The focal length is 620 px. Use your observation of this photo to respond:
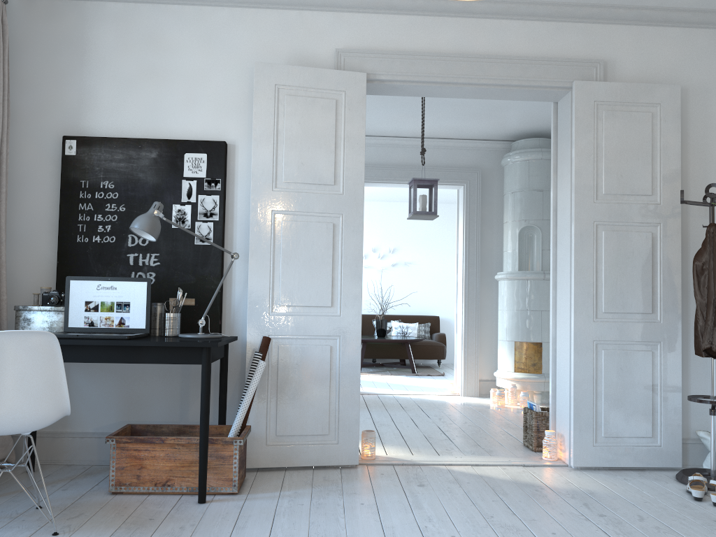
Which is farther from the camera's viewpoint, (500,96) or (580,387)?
(500,96)

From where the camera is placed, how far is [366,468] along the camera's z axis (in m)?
3.61

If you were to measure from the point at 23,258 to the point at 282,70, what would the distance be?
74.0 inches

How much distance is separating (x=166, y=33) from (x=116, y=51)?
12.3 inches

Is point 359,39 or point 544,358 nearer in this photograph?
point 359,39

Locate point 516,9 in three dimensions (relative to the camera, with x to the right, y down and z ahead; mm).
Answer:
(968, -1653, 3789)

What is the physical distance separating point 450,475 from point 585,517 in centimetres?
84

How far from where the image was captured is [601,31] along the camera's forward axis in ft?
12.8

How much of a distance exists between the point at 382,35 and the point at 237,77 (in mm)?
928

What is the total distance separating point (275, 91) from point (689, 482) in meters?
3.13

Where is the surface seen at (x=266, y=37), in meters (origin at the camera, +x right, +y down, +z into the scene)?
(-0.56, -1.48, 3.78)

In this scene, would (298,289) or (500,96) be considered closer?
(298,289)

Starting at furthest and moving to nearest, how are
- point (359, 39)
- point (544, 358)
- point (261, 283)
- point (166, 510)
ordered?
1. point (544, 358)
2. point (359, 39)
3. point (261, 283)
4. point (166, 510)

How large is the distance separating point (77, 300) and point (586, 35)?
3398 millimetres

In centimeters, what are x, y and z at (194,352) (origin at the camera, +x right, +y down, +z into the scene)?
(-78, 34, 296)

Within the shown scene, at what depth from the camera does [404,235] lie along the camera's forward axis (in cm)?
1085

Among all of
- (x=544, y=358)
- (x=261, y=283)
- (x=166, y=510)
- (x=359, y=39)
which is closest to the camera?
(x=166, y=510)

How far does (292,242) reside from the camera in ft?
11.8

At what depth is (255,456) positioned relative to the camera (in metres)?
3.50

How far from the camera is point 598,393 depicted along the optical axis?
371 cm

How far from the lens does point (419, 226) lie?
428 inches

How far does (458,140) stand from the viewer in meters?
6.80

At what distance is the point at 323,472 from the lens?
139 inches
